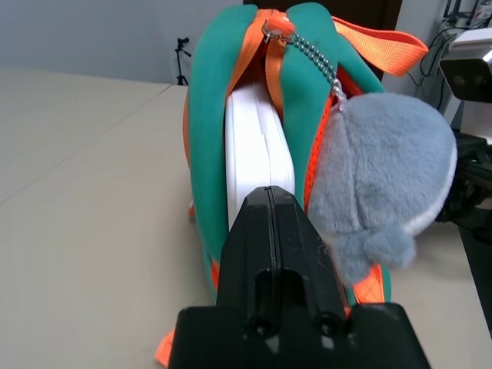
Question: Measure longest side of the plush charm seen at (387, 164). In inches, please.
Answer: About 3.9 inches.

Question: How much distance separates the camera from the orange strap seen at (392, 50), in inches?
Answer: About 7.9 inches.

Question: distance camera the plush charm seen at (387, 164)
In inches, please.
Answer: The plush charm seen at (387, 164) sits about 5.7 inches away.

